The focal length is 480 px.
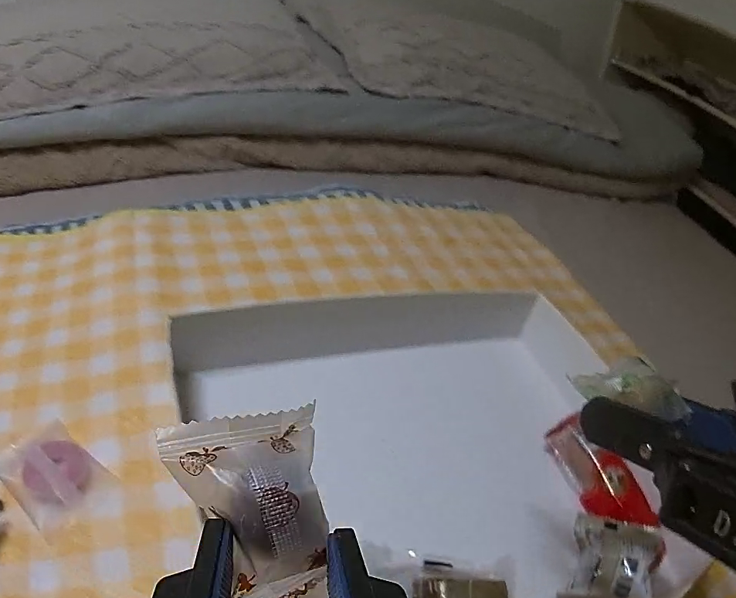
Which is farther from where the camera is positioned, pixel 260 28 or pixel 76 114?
pixel 260 28

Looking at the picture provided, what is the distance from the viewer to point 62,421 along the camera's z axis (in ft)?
0.837

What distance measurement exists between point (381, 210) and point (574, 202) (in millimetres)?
515

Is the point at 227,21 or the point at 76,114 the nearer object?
the point at 76,114

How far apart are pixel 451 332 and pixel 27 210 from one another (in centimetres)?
52.4

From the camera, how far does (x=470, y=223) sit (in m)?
0.612

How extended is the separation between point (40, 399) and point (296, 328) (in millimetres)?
183

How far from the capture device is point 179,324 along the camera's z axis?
290 millimetres

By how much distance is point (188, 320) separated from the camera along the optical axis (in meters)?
0.292

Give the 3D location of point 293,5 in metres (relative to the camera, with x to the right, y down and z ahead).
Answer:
(-0.123, -0.672, 0.945)

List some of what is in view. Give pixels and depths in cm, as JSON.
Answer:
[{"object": "yellow checked cloth", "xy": [45, 311], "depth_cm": 33.5}, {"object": "strawberry-print sweet", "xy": [258, 489], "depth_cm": 11.9}]

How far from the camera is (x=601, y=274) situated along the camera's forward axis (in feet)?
2.114

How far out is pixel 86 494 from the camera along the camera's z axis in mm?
218

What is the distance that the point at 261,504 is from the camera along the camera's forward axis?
0.118 m

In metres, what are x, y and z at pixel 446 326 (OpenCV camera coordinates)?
(0.062, 0.020, 0.389)

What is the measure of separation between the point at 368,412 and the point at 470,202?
49.7 centimetres

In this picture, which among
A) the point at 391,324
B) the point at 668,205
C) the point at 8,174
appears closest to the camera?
the point at 391,324

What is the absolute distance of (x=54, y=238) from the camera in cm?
42.5
